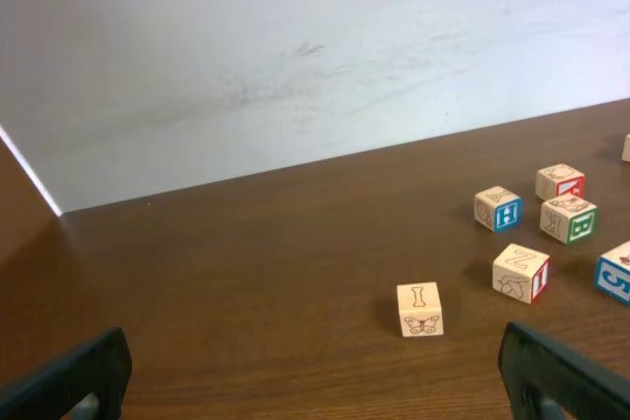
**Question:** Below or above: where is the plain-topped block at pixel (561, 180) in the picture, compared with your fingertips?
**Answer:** above

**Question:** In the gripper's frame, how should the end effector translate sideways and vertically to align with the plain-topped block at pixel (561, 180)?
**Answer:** right 24.1 cm / down 6.3 cm

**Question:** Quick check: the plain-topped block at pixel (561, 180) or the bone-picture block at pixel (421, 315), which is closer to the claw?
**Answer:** bone-picture block

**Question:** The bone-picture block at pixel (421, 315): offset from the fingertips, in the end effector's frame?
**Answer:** right 7.6 cm / down 11.6 cm / forward 14.2 cm

